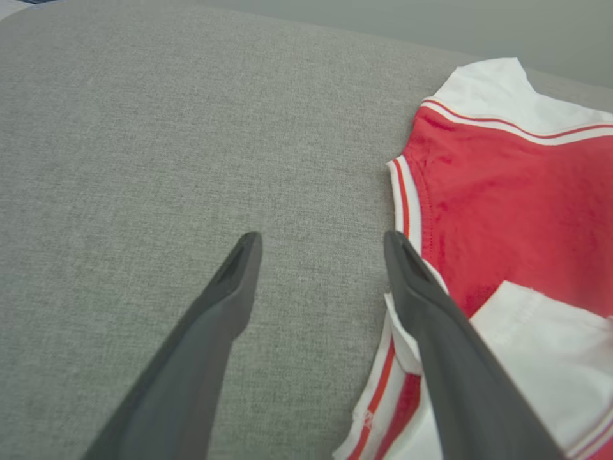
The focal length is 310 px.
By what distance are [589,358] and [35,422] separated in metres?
0.23

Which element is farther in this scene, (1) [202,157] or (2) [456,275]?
(1) [202,157]

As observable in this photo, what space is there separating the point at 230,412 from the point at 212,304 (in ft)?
0.26

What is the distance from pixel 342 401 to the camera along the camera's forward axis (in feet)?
0.45

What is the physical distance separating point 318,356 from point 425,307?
0.273 ft

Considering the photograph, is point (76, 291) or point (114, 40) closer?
point (76, 291)

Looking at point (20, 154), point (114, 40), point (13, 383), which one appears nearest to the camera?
point (13, 383)

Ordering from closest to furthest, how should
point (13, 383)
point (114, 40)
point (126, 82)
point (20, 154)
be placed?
point (13, 383) → point (20, 154) → point (126, 82) → point (114, 40)

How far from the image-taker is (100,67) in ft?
0.73

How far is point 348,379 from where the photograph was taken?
0.14 m

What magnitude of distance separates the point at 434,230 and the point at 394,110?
0.353ft

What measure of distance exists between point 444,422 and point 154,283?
134 millimetres

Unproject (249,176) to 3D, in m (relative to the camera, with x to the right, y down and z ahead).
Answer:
(-0.034, -0.032, 0.185)

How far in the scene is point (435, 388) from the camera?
0.222 feet

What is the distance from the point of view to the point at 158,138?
19.1cm

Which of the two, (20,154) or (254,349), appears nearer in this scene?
(254,349)

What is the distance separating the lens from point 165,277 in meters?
0.15

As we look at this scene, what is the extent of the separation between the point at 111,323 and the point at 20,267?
0.183 ft

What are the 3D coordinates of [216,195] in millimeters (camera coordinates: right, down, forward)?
(-51, -20, 176)

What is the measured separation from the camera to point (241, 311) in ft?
0.28

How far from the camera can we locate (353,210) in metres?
0.18

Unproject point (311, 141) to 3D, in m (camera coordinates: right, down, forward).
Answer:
(0.003, -0.059, 0.204)

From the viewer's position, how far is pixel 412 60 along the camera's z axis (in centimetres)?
28.0
